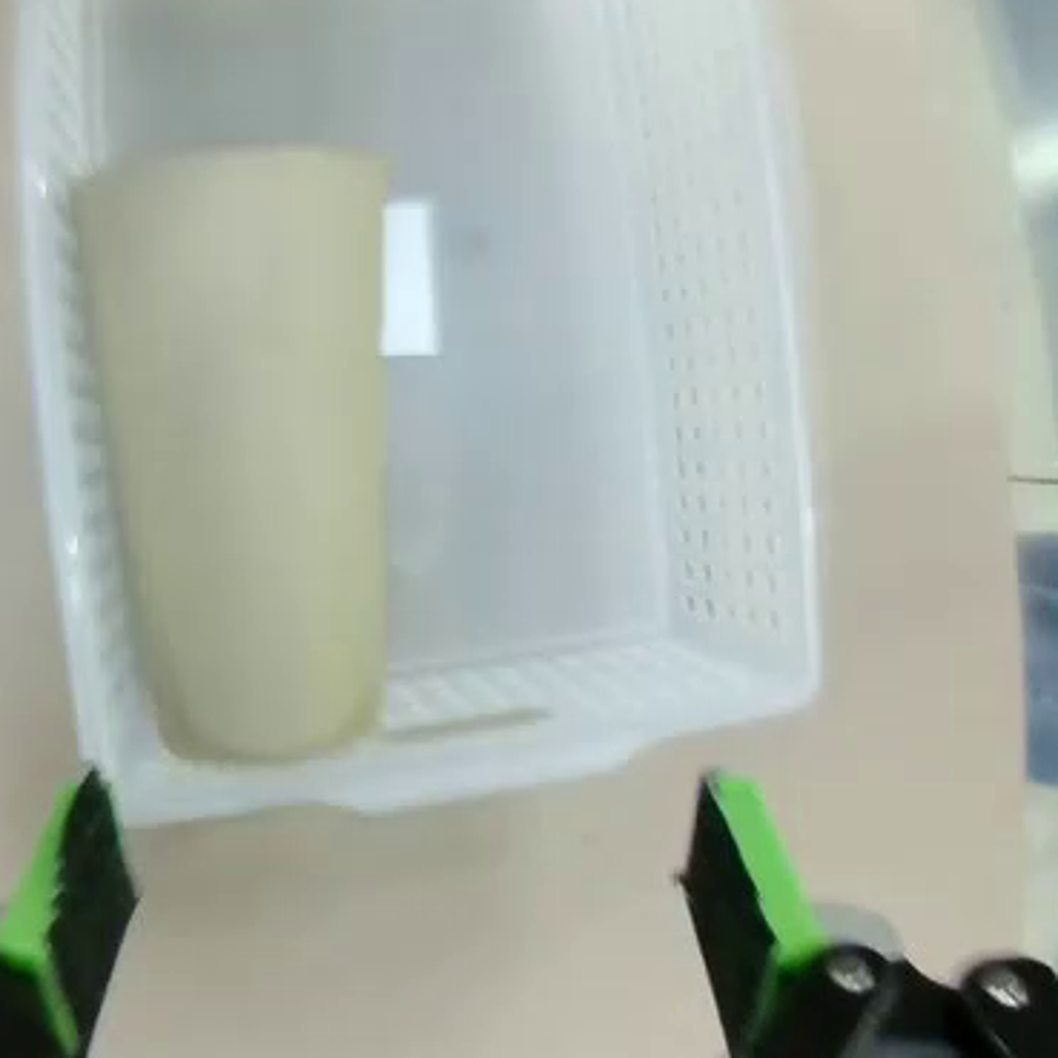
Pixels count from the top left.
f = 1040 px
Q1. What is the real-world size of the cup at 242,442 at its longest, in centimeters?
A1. 15.4 centimeters

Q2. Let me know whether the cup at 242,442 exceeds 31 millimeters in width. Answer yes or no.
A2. yes

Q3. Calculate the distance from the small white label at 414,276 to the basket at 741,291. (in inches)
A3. 4.2 inches

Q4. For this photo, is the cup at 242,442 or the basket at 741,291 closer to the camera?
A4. the cup

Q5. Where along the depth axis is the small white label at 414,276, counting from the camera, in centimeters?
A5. 34.3 centimeters

